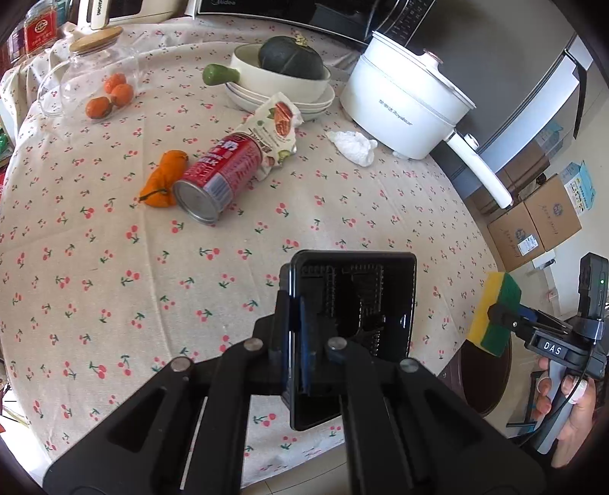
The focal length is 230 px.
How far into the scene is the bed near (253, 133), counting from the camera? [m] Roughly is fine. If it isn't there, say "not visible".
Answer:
not visible
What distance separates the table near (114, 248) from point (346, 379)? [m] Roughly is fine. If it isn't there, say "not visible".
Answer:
0.21 meters
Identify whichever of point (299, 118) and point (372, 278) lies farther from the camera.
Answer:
point (299, 118)
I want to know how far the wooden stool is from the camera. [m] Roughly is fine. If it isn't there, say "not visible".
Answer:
not visible
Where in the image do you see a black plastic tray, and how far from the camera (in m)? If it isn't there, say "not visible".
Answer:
(352, 301), 0.15 meters
